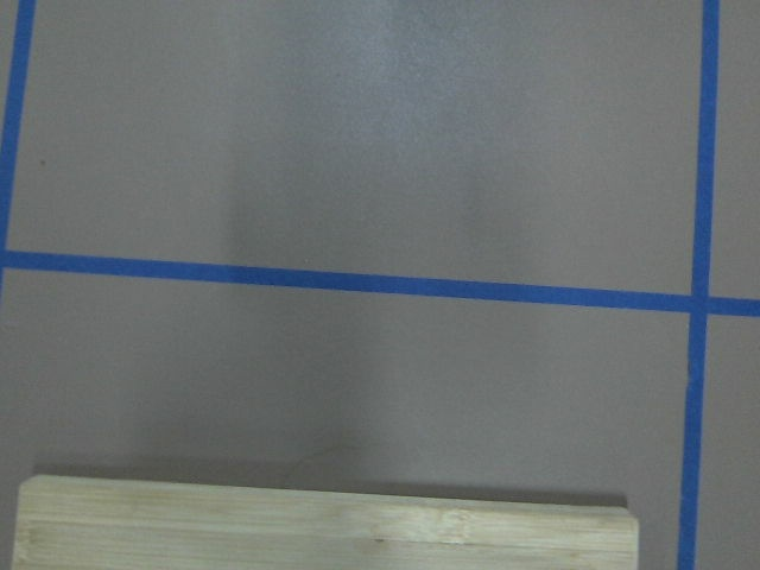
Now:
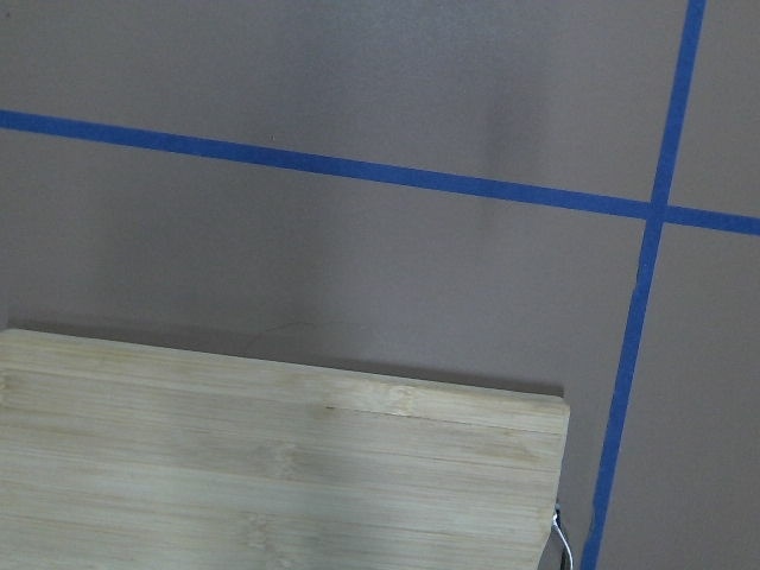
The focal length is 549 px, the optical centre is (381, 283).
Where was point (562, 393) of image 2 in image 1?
[625, 503]
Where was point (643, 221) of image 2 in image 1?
[686, 315]
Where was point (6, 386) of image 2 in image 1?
[31, 540]
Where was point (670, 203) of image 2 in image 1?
[711, 295]
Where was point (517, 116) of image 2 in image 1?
[545, 220]
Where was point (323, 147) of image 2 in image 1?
[354, 264]
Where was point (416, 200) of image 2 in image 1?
[451, 310]
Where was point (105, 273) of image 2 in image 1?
[136, 409]
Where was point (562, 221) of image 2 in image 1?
[603, 320]
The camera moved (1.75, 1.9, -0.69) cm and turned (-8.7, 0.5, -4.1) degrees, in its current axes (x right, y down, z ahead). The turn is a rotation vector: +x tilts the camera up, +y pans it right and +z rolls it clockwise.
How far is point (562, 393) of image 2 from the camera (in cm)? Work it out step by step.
In image 1: (625, 503)
Lens distortion: small
Corrected for the turn = (625, 503) rotated by (8.7, -0.5, 4.1) degrees = (595, 426)
Parallax in x = 595 - 562 = 33 px
Pixels from centre = 595 - 381 = 214 px
Depth = (focal length * move right - pixels from centre * move ahead) / parallax = (549 * 1.75 - 214 * (-0.69)) / 33 = (960.75 - (-147.66)) / 33 = 1108.41 / 33 = 33.6 cm
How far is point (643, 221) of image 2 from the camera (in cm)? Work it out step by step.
In image 1: (686, 315)
Lens distortion: small
Corrected for the turn = (686, 315) rotated by (8.7, -0.5, 4.1) degrees = (680, 253)
Parallax in x = 680 - 643 = 37 px
Pixels from centre = 680 - 381 = 299 px
Depth = (focal length * move right - pixels from centre * move ahead) / parallax = (549 * 1.75 - 299 * (-0.69)) / 37 = (960.75 - (-206.31)) / 37 = 1167.06 / 37 = 31.5 cm
